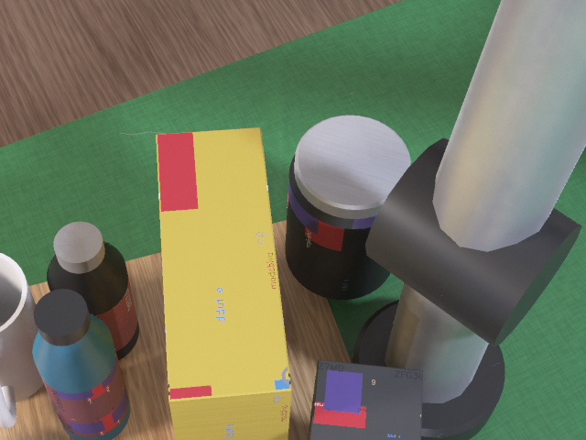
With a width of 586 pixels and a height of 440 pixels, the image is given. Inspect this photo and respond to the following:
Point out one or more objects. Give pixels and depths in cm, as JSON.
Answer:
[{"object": "jar", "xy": [340, 203], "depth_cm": 65.0}, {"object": "bottle", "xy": [96, 280], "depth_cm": 63.8}]

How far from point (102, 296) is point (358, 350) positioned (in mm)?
178

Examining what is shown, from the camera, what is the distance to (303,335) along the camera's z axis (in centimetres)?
73.7

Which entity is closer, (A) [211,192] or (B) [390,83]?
(A) [211,192]

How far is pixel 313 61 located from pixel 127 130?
6.78 inches

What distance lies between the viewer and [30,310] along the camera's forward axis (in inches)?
25.47

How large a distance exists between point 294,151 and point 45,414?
28.6 cm

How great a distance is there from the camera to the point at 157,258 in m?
0.768

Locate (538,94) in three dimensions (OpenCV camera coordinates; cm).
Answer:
(10.6, -5.4, 43.6)

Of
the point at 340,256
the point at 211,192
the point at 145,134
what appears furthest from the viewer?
the point at 145,134

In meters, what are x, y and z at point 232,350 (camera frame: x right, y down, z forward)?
(-0.031, 0.066, 0.511)

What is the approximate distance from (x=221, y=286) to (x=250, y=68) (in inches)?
14.93

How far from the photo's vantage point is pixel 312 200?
660mm

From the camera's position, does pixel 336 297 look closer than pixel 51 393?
No

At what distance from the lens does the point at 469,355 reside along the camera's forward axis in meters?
0.617

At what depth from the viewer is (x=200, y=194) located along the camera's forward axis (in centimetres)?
56.1

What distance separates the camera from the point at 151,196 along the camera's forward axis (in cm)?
79.8

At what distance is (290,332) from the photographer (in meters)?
0.738
